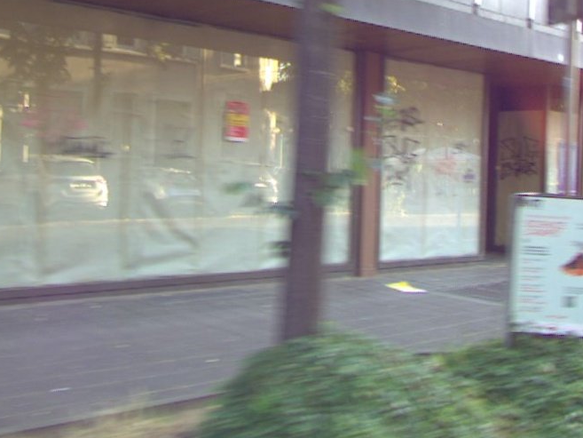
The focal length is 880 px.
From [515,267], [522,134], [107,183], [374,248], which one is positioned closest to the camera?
[515,267]

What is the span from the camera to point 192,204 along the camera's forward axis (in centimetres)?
928

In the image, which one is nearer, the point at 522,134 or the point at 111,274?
the point at 111,274

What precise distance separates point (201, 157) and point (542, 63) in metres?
5.80

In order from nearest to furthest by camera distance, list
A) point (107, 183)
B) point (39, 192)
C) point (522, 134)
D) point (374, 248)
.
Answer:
point (39, 192), point (107, 183), point (374, 248), point (522, 134)

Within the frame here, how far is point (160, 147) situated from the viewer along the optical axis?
8.90 m

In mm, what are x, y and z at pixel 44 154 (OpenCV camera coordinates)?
(-2271, -568, 7885)

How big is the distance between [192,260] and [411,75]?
4360 millimetres

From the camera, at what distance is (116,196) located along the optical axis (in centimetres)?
854

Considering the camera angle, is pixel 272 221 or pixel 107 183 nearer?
pixel 107 183

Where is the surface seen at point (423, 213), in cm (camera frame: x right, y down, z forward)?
(176, -8, 1237)

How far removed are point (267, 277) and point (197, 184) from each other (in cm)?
147

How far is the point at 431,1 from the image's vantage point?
39.4 feet

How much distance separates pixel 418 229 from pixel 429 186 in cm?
61

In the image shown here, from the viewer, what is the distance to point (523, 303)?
5.90 m

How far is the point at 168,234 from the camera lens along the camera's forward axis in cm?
907

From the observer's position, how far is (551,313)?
5934 mm

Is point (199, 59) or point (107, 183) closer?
point (107, 183)

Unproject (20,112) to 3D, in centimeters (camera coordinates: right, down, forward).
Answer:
(-244, -92, 768)

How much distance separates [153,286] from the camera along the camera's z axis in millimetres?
8882

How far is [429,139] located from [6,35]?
258 inches

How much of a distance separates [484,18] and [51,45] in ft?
17.3

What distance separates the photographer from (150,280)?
879cm
